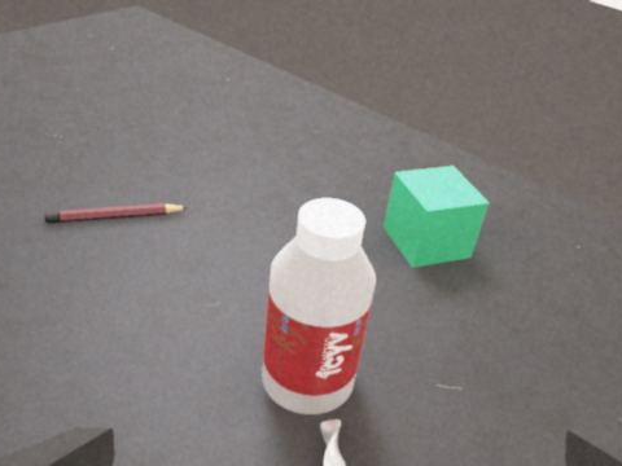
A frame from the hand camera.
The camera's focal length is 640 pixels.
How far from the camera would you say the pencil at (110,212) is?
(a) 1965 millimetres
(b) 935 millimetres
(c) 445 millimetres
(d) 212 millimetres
c
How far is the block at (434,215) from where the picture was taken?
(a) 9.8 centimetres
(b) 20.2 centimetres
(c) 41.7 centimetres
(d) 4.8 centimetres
c
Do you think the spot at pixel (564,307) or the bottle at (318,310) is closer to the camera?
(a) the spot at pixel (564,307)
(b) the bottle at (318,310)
b
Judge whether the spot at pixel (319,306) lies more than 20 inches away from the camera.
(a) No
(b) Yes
a
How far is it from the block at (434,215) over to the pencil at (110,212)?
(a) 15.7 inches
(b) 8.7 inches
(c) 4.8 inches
b
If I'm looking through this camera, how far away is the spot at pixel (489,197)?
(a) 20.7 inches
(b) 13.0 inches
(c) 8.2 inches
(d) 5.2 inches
a
